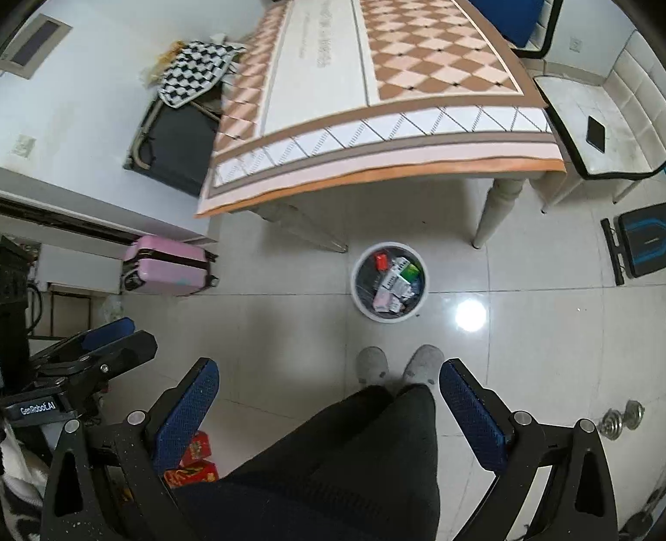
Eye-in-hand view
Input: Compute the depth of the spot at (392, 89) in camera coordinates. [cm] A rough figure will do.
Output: 39 centimetres.
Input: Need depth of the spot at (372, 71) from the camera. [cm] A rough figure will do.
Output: 41 centimetres.
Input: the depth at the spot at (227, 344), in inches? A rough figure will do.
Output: 50 inches.
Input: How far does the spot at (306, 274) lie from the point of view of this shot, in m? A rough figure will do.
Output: 1.16 metres.
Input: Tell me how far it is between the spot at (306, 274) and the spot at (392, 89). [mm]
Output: 880 millimetres.
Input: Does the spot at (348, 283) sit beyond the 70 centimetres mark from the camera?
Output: Yes.
